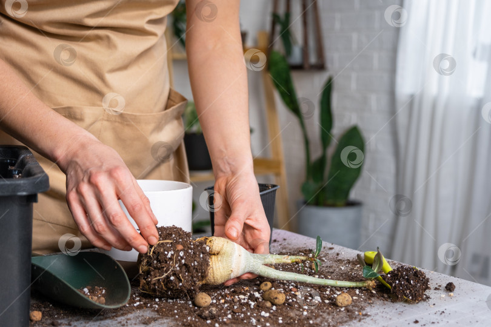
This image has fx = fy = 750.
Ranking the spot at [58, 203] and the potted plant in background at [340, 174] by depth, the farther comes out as the potted plant in background at [340, 174].
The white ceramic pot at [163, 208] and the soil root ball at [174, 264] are 0.11 m apart.
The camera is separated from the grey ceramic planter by 2.62 m.
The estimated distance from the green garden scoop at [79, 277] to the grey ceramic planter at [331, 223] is 1.64 m.
